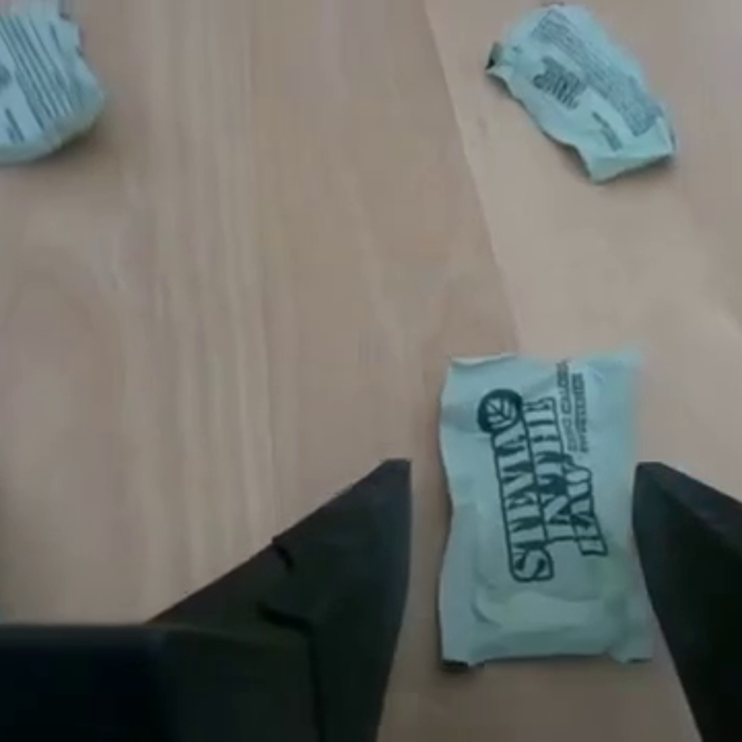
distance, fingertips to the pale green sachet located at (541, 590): 16 mm
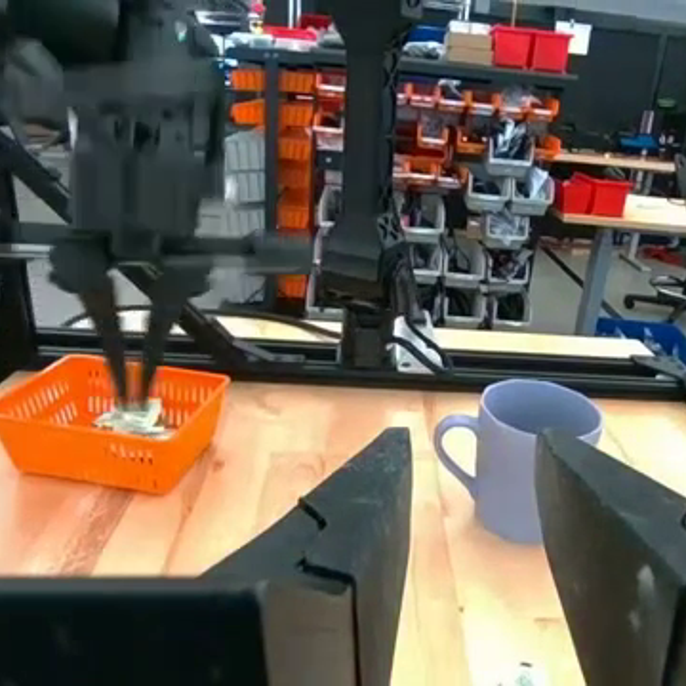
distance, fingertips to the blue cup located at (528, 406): 372 mm
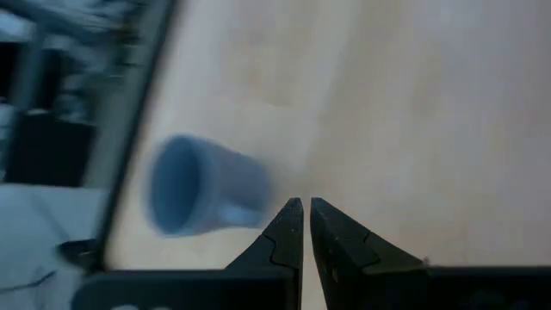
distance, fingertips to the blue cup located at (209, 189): 118 mm
